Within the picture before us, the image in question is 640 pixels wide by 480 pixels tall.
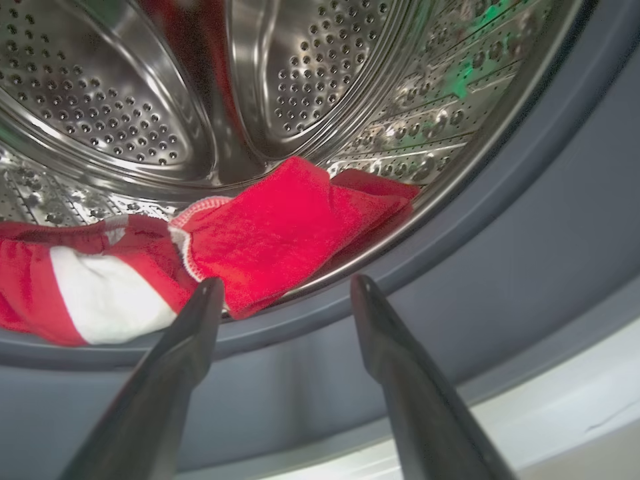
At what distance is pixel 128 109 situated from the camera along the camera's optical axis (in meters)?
0.347

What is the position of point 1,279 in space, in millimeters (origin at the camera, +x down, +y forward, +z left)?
(17, 124, 139)

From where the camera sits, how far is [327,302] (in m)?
0.157

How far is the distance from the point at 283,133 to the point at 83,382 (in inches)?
13.72

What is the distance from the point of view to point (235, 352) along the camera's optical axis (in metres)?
0.153

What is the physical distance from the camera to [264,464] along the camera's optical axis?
11.5 centimetres

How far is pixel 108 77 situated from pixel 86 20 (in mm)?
53

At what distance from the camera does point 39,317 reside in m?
0.127

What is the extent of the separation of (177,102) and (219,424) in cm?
35.1

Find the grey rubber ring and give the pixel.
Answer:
(526, 200)

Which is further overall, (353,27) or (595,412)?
(353,27)

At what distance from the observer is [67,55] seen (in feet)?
0.988

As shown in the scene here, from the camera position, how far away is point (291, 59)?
14.63 inches

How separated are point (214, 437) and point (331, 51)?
0.389 m

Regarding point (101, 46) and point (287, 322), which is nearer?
point (287, 322)

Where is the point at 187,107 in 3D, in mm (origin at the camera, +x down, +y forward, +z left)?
(-152, 365, 152)

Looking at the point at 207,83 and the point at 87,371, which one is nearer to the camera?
the point at 87,371

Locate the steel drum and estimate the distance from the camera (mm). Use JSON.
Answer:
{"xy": [127, 99], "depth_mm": 343}

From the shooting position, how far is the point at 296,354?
5.71 inches
